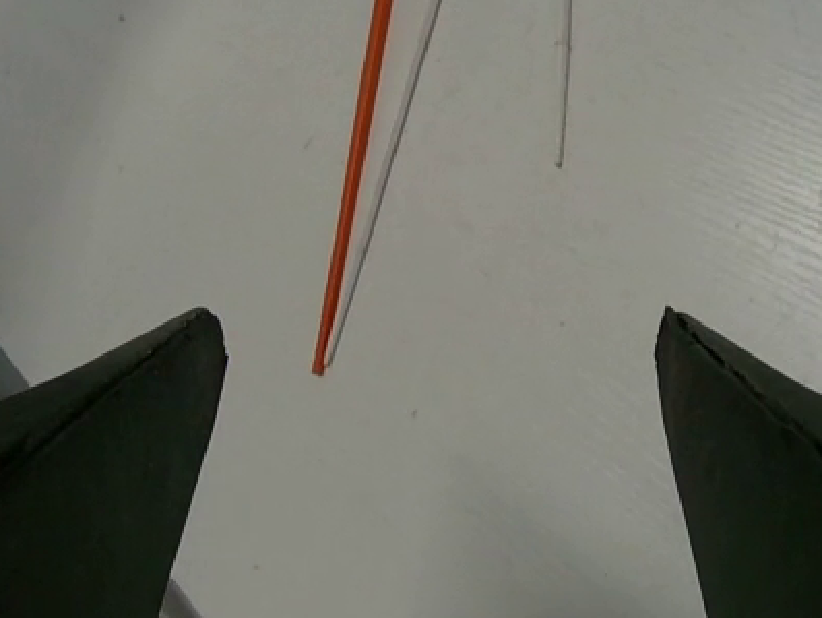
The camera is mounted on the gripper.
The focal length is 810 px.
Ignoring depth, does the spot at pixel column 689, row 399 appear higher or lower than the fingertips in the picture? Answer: In the picture, the spot at pixel column 689, row 399 appears lower than the fingertips.
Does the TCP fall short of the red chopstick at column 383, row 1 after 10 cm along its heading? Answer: yes
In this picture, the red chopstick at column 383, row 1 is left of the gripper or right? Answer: The side of the gripper that the red chopstick at column 383, row 1 is on is the left.
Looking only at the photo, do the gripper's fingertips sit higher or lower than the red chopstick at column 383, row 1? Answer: The gripper's fingertips are lower in the photo.
